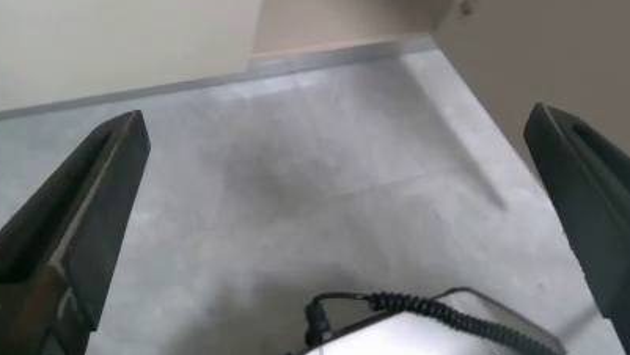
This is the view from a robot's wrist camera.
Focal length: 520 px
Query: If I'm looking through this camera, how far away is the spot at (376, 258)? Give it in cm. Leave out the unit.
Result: 90.5
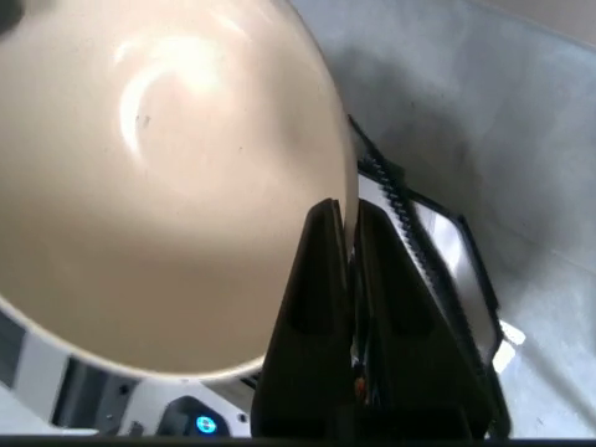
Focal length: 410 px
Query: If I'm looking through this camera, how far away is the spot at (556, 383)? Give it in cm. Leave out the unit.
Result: 62.0
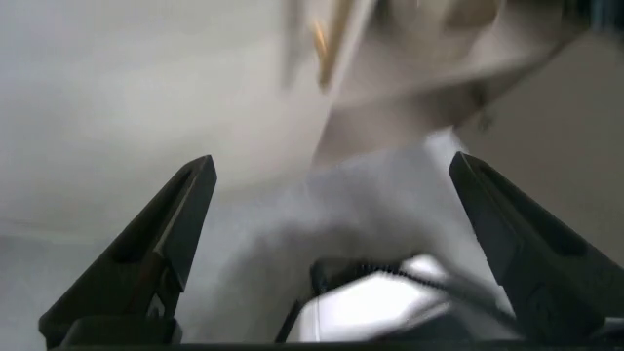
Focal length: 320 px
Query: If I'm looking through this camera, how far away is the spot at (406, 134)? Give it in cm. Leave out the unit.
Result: 72.1
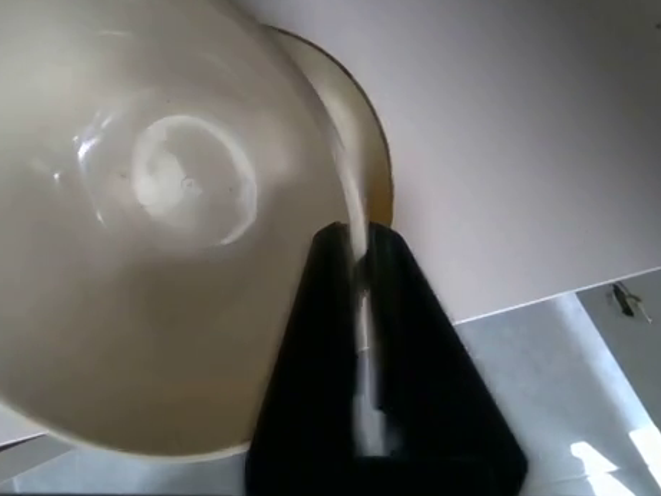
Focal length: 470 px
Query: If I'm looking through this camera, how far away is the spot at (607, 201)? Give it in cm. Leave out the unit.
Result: 17.3
